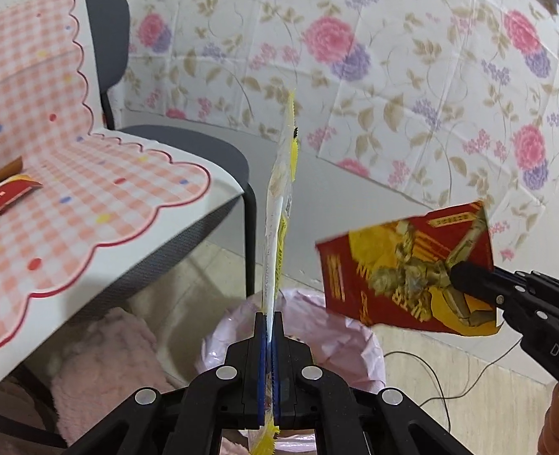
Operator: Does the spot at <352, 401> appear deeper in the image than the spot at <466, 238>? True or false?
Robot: false
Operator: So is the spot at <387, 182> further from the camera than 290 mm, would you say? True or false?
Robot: true
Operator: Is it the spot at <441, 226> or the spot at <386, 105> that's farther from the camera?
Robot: The spot at <386, 105> is deeper.
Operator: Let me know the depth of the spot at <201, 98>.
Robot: It's roughly 597 mm from the lens.
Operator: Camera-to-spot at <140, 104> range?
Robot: 663 mm, roughly.
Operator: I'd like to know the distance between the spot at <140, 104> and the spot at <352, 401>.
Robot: That's roughly 874 mm.
